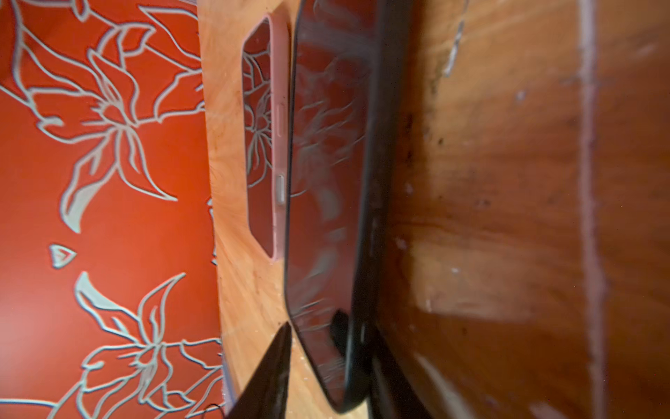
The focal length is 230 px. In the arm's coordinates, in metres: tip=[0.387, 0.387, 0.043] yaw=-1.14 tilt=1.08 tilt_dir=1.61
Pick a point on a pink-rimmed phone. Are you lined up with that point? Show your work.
Pink-rimmed phone: pixel (266, 42)
Going straight down, the gripper lands at: (327, 335)
Offset right in the image: about -0.072 m
Offset up in the image: about 0.135 m
Image right, in the arm's axes = (cos(yaw), sin(yaw)) = (cos(-1.14), sin(-1.14)) = (0.418, -0.909)
Image up, in the arm's axes = (-sin(yaw), cos(yaw)) = (0.909, 0.418)
Move = offset right * image right + offset up * image up = -0.072 * (0.418, -0.909) + 0.135 * (0.909, 0.418) = (0.093, 0.122) m
Target = tip + move = (0.387, 0.387) + (0.093, 0.122) = (0.480, 0.509) m
Length of the move = sqrt(0.093^2 + 0.122^2) = 0.153 m
Lined up (within 0.02 m)? 0.153 >= 0.02, so no
